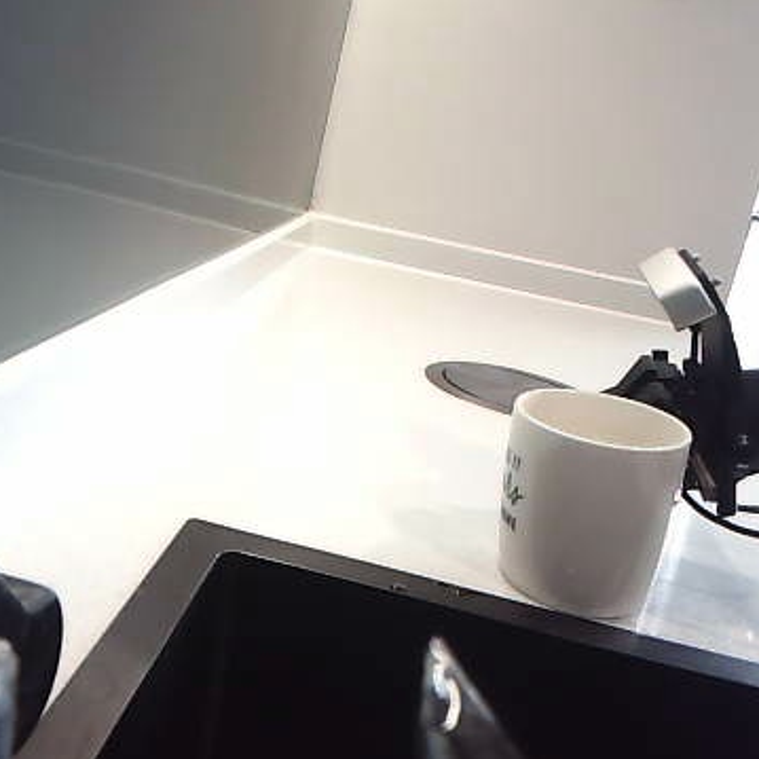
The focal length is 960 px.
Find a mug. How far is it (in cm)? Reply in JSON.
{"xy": [595, 468], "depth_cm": 46.3}
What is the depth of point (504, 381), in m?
0.901
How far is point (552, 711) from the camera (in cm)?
45.4
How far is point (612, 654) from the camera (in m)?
0.448
